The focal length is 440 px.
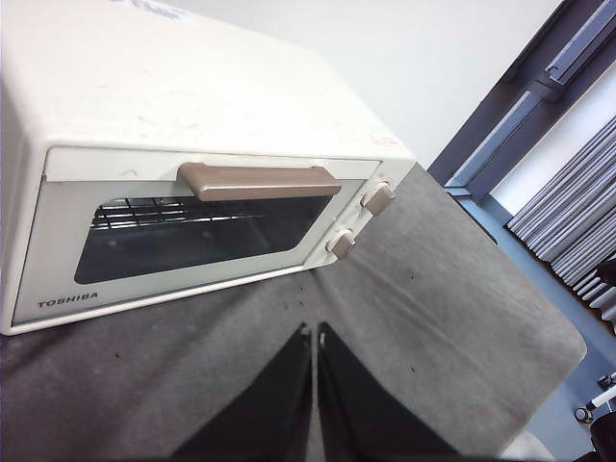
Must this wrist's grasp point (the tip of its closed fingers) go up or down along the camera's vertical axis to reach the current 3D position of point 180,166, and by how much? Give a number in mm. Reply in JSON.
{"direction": "up", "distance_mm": 71}

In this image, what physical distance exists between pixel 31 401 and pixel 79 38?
254mm

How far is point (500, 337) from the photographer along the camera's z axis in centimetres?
71.2

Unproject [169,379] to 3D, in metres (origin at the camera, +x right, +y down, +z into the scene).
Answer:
(-0.125, 0.128, 0.378)

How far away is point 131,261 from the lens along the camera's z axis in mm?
331

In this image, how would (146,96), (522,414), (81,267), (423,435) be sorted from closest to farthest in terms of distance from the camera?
(423,435) < (146,96) < (81,267) < (522,414)

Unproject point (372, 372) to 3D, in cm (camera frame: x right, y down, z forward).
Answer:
(6.7, 16.3, 50.9)

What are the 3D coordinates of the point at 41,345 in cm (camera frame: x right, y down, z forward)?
(-21.4, 8.9, 34.4)

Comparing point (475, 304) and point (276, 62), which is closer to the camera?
point (276, 62)

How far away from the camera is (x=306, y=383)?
9.7 cm

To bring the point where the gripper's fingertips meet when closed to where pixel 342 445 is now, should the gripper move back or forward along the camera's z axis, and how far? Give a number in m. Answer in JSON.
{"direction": "back", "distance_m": 0.047}

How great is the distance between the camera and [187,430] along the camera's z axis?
13.96 inches

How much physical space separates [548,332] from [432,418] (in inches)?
16.74

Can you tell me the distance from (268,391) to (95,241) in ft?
0.825

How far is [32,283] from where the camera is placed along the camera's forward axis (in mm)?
290

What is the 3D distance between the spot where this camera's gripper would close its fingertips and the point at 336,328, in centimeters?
41.6

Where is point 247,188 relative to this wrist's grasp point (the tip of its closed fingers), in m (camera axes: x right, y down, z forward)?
(-0.046, -0.058, 0.166)

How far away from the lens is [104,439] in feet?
1.052

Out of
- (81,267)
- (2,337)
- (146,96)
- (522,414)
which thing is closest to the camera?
(146,96)

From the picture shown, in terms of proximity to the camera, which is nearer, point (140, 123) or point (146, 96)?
point (140, 123)

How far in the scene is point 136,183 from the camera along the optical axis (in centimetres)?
27.2

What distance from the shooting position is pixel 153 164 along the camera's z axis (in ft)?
0.871

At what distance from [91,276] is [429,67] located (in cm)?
120.5

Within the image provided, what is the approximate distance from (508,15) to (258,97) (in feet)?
4.137

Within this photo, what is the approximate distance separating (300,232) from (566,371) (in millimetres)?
580

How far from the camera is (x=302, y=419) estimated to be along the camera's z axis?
9.4cm

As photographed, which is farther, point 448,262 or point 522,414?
point 448,262
